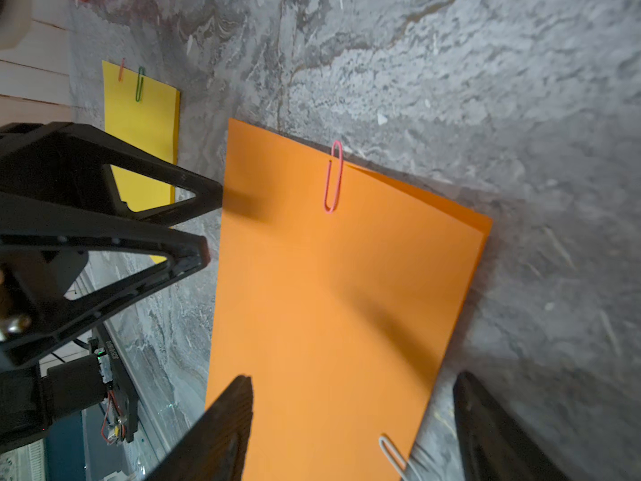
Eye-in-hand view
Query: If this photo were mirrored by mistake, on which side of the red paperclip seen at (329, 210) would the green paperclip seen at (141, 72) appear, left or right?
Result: right
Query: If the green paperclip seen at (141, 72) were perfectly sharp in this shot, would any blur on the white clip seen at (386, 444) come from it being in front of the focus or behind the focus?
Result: in front of the focus
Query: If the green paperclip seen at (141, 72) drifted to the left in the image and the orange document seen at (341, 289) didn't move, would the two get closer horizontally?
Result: no
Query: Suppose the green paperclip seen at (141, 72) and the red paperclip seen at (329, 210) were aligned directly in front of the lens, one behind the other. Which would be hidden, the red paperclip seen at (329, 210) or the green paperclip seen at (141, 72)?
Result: the green paperclip
